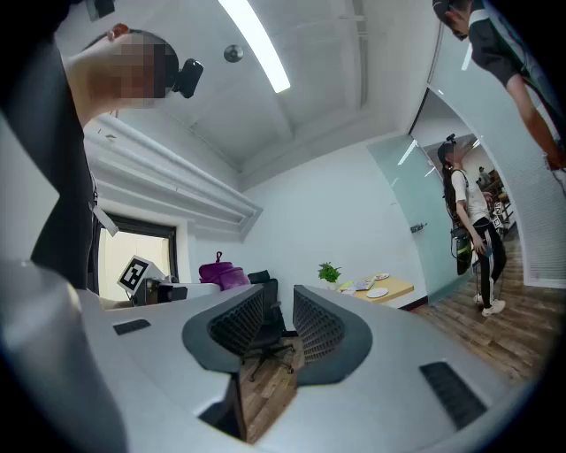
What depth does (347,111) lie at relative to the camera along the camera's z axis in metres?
2.046

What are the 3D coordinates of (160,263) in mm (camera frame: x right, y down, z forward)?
(-1393, 468, 1179)

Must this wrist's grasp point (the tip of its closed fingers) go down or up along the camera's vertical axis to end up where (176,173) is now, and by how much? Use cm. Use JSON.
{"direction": "up", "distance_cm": 53.2}

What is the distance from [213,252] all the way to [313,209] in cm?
151.2

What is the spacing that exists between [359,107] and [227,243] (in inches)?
136.99

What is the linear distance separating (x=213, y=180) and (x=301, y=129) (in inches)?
81.69

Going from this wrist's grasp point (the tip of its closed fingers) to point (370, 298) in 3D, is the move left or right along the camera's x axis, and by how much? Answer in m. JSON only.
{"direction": "right", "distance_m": 0.595}

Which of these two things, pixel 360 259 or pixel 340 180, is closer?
pixel 360 259

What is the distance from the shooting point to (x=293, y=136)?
2353 mm

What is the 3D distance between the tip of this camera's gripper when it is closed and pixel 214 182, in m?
1.481

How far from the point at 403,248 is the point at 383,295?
1.083 meters

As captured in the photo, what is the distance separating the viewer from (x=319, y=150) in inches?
85.08

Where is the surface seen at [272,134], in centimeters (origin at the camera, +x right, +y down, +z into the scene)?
(-18.5, -171.8, 234.8)

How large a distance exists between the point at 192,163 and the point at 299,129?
6.749 feet

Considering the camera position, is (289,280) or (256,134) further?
(256,134)

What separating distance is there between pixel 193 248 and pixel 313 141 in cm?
256.9

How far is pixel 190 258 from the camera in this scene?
1232 mm

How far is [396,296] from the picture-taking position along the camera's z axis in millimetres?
637

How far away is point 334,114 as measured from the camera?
2127 millimetres

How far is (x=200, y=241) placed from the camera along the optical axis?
5.060 ft

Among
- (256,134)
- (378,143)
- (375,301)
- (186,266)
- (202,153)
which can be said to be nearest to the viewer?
(375,301)

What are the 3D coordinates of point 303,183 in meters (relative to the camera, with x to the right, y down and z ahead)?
(0.334, -0.604, 2.015)

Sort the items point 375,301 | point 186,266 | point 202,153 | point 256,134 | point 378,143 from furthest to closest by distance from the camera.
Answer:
1. point 256,134
2. point 202,153
3. point 378,143
4. point 186,266
5. point 375,301

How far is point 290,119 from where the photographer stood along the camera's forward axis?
2134mm

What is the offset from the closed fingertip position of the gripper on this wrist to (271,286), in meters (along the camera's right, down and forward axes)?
(-0.133, 0.809, 1.591)

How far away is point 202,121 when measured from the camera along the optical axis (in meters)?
1.669
